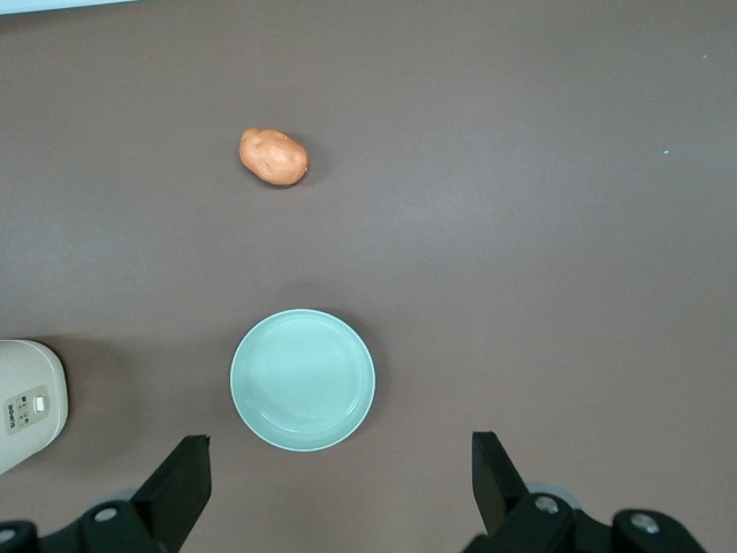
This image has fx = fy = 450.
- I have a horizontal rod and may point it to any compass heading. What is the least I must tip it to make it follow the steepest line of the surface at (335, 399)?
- Approximately 2 degrees
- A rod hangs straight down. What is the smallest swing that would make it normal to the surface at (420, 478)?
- Approximately 0 degrees
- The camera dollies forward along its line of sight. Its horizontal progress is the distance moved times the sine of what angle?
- Approximately 3 degrees
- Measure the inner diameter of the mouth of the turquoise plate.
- Approximately 19 cm
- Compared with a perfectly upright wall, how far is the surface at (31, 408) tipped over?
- Approximately 1 degree
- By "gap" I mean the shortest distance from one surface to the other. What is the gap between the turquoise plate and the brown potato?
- Approximately 17 cm
